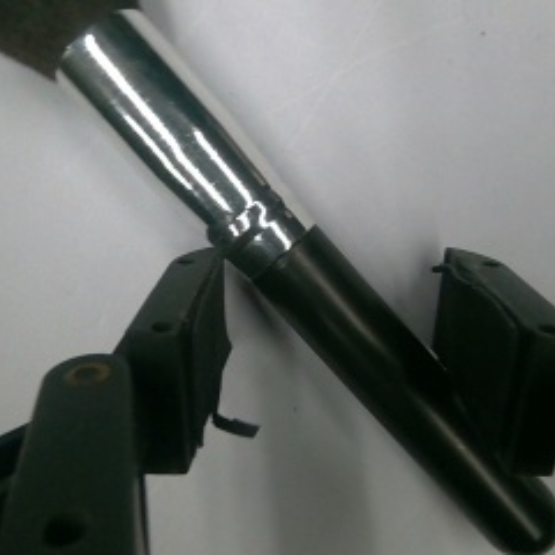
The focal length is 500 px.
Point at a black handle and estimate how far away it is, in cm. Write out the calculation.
Position in the image: (345, 322)
Edge pixels: (387, 427), (445, 375)
Size in pixels = sqrt((445 - 387)^2 + (427 - 375)^2) = 78 px
Actual size ≈ 1.4 cm
Distance from the camera = focal length * actual size / size in pixels = 500 * 1.4 / 78 = 9.0 cm
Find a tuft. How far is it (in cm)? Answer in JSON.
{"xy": [28, 28], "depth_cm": 9.2}
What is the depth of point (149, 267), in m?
0.10
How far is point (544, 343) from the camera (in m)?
0.07
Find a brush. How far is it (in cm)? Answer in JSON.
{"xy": [91, 45], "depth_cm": 8.0}
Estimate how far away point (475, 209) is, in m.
0.10
